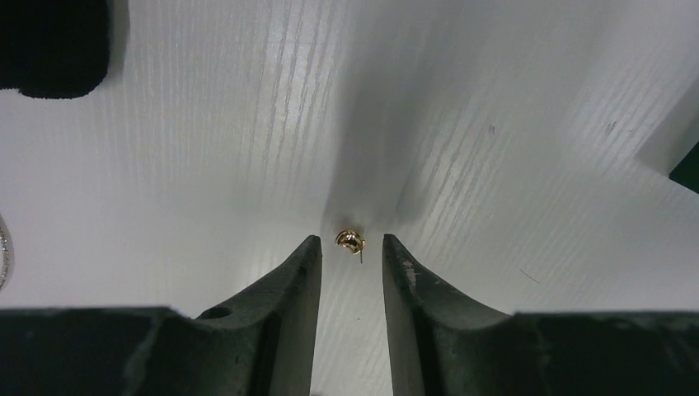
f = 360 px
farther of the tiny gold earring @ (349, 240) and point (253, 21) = tiny gold earring @ (349, 240)
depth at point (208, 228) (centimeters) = 16.2
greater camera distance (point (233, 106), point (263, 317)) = point (233, 106)
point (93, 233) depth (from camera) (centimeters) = 16.8
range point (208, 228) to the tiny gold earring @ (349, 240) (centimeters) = 6.5
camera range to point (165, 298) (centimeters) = 18.3
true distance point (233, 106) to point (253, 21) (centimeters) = 3.1
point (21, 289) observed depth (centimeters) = 18.7
